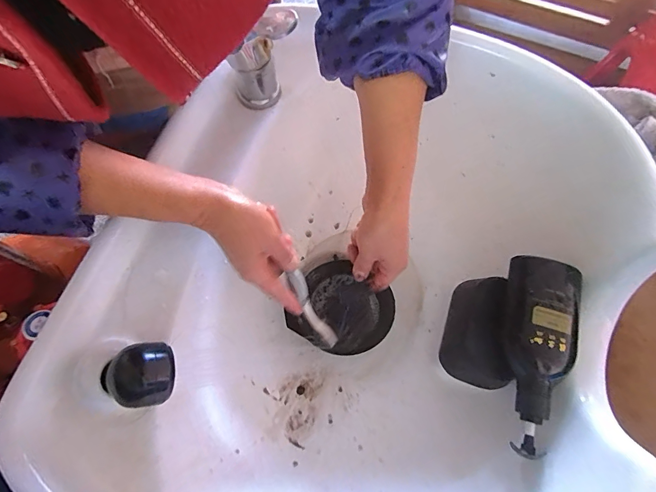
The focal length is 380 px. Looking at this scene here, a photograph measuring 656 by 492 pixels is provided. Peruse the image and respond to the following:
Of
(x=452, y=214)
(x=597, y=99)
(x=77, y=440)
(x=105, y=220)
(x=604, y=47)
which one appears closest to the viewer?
(x=77, y=440)

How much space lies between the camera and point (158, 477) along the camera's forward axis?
0.323 meters

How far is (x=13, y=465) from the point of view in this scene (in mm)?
292

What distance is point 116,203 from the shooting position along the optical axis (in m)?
0.302

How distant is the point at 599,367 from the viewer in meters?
0.383

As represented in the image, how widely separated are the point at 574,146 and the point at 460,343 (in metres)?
0.256

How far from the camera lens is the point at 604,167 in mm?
402

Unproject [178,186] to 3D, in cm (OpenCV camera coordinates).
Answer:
(-12.5, -4.9, 31.4)

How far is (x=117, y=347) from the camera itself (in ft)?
1.120

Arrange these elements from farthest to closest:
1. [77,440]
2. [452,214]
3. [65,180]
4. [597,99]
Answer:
[452,214], [597,99], [77,440], [65,180]

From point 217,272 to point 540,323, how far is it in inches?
13.40

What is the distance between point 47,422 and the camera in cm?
31.2

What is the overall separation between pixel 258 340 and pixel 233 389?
0.070 meters

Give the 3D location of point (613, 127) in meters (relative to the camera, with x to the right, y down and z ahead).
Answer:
(0.300, -0.125, 0.397)

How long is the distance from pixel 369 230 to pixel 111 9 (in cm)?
25.2

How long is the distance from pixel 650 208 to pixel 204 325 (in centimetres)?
46.4

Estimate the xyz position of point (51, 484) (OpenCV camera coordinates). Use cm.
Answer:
(-21.3, 18.4, 29.1)

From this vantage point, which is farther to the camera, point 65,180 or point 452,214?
point 452,214

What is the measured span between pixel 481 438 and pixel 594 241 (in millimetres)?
247

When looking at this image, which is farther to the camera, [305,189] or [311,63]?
[305,189]

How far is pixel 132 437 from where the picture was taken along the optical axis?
0.328m

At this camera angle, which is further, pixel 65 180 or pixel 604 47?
pixel 604 47

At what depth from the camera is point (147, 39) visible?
0.607 ft
